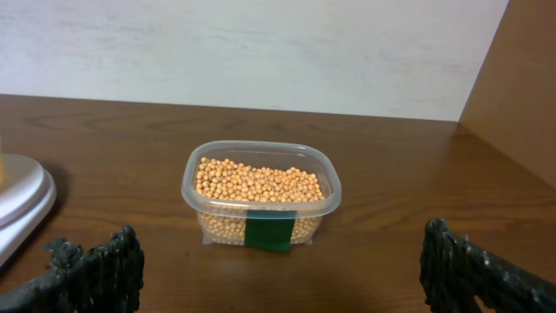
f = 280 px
Query: Determine how far the end effector tips are from the scale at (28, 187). [meters] Format: JSON
Result: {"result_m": 0.322}
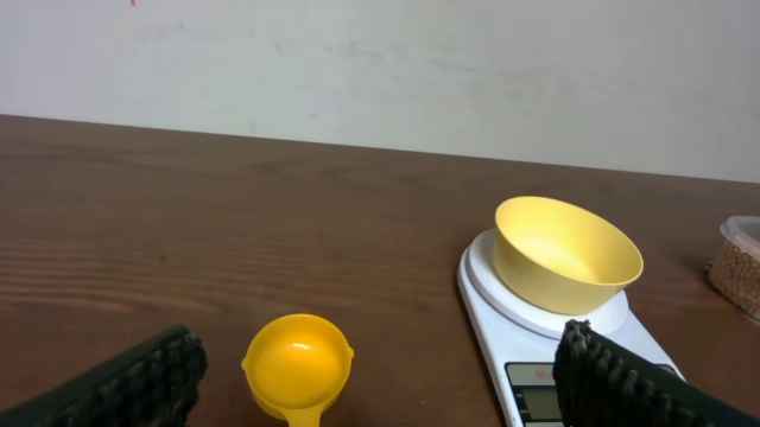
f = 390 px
Query: Determine how far the end effector tips are from the yellow scoop at (297, 362). [meters] Format: JSON
Result: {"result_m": 0.186}
